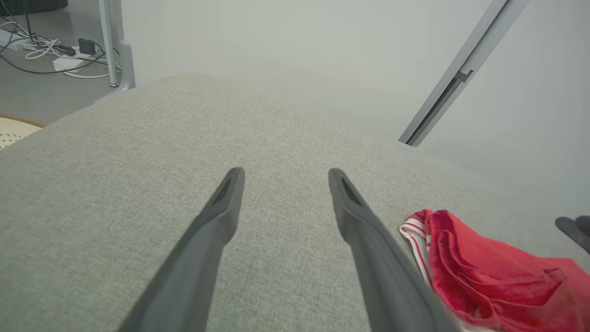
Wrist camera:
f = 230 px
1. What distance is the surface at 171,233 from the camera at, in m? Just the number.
0.174
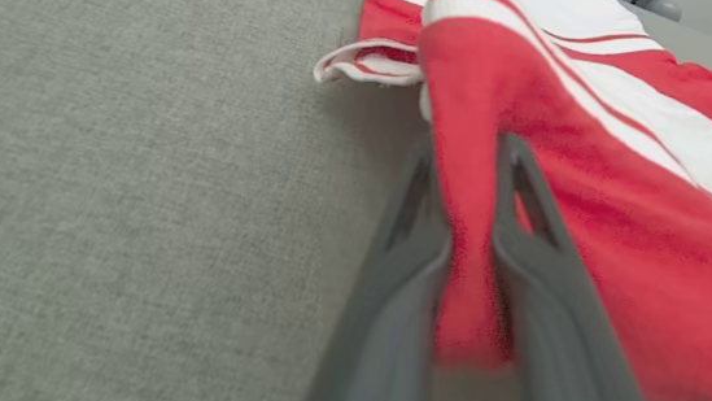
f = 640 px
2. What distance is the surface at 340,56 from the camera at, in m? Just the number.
0.235
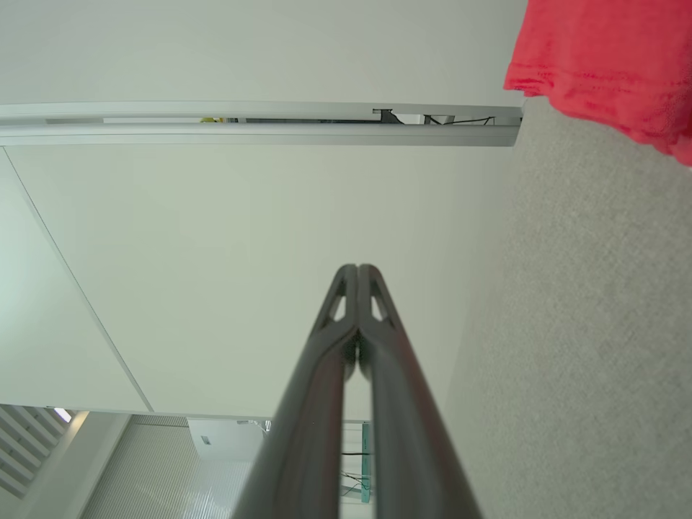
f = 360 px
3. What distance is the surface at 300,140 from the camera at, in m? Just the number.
0.653
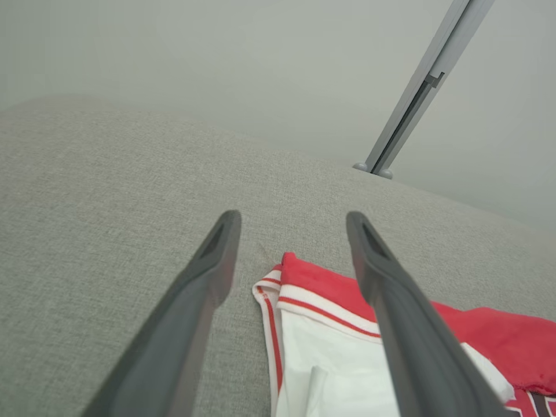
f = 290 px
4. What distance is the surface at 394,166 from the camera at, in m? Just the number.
0.749
